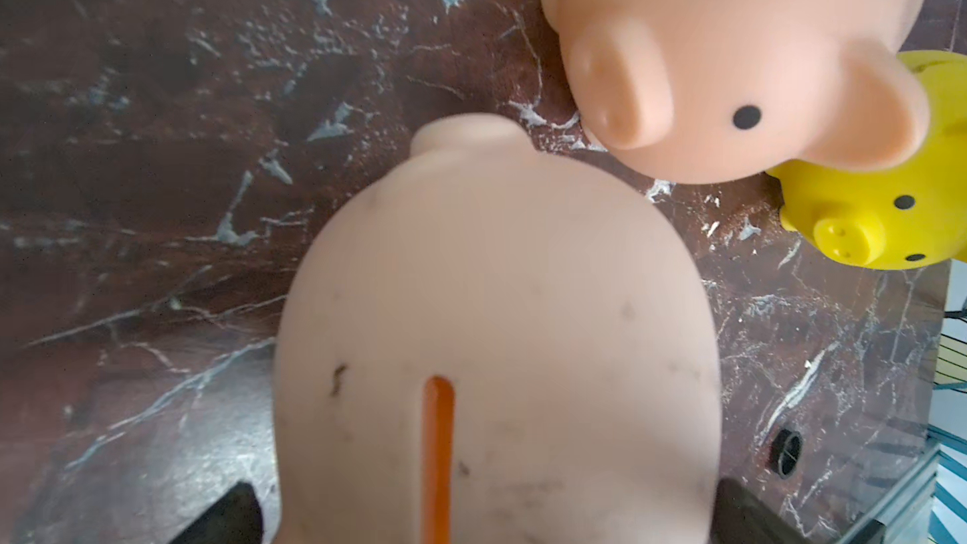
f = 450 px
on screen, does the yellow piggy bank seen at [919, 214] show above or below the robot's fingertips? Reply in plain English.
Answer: The yellow piggy bank seen at [919, 214] appears above the robot's fingertips in the image.
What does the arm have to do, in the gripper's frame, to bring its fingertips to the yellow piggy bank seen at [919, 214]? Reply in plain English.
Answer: 21.2 centimetres right, 0.2 centimetres up and 13.8 centimetres forward in the hand's frame.
